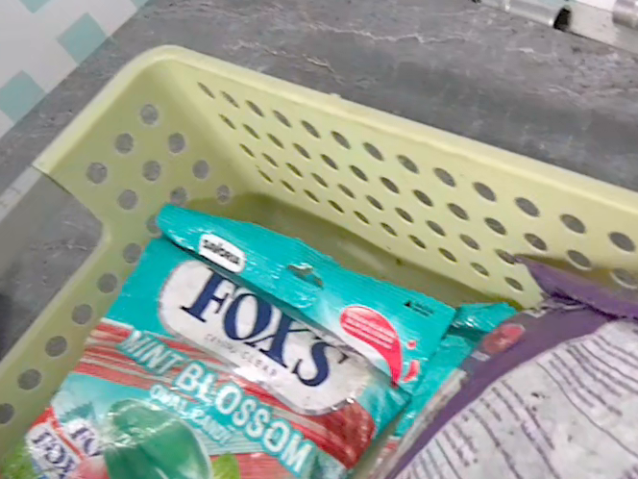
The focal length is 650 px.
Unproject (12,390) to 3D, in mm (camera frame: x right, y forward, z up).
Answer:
(-113, 282, -57)

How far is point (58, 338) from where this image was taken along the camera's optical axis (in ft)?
0.945

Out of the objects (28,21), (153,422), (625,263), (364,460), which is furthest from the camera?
(28,21)

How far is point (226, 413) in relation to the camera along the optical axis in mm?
244

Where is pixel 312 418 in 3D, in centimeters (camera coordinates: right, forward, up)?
(-0.1, 22.5, -5.8)

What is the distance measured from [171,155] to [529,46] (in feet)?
0.582

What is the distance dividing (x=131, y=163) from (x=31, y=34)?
291 millimetres

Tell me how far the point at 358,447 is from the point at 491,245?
80mm

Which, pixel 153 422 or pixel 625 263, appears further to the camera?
pixel 153 422

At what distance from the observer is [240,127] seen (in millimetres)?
286

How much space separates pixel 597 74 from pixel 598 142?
4.1 centimetres

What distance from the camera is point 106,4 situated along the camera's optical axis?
55.4 centimetres

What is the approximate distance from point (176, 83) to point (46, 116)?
0.217m

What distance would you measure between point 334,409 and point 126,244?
0.121 metres

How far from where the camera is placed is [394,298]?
239mm

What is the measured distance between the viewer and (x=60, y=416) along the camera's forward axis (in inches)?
10.35

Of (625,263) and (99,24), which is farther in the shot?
(99,24)

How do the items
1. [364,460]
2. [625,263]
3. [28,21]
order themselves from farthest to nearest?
[28,21]
[364,460]
[625,263]

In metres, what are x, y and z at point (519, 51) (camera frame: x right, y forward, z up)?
(0.103, 0.324, 0.089)

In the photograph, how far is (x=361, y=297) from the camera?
0.804 feet

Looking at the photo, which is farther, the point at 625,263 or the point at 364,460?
the point at 364,460

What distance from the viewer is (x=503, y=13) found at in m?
0.345

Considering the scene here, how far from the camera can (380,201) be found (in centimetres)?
24.9
